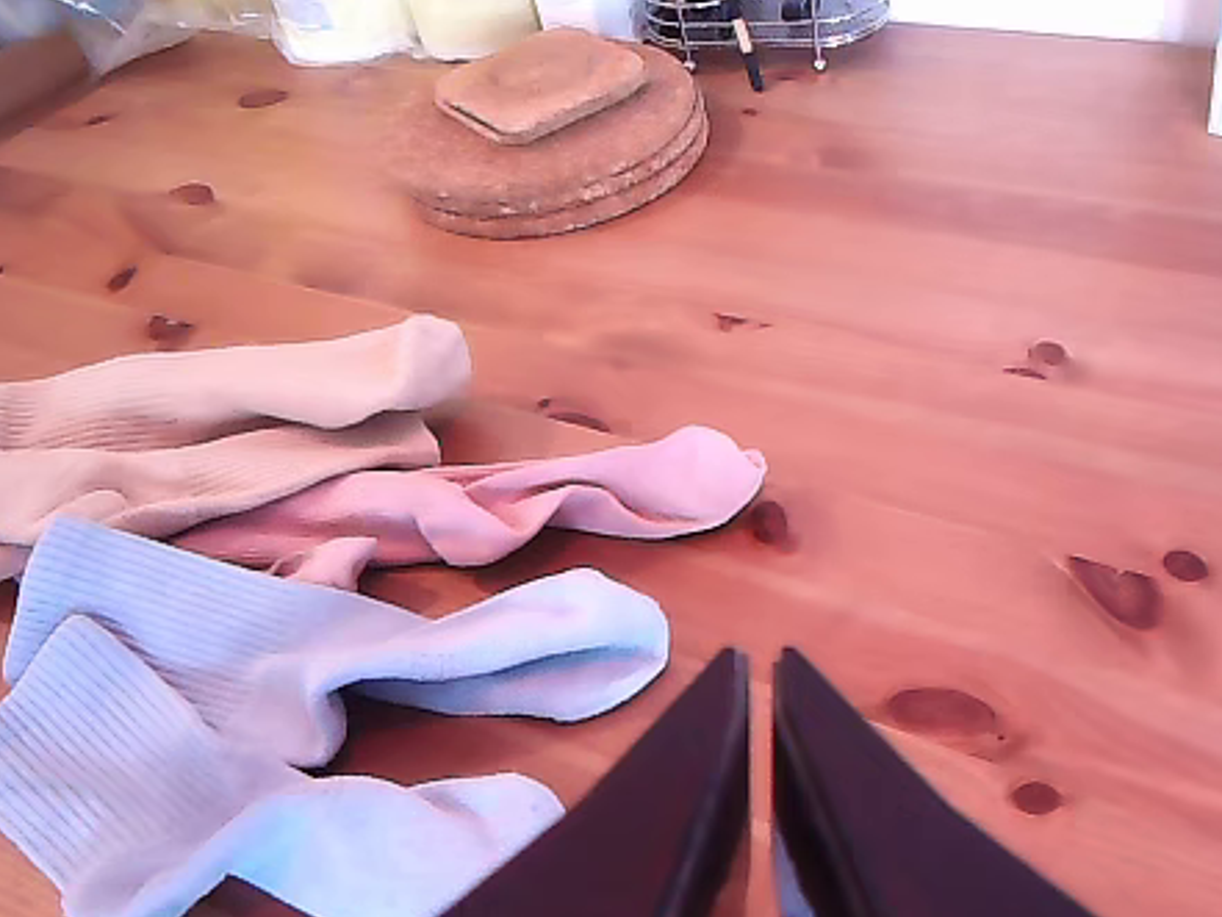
* **the cork coasters located at (552,139) camera depth:** 678 mm
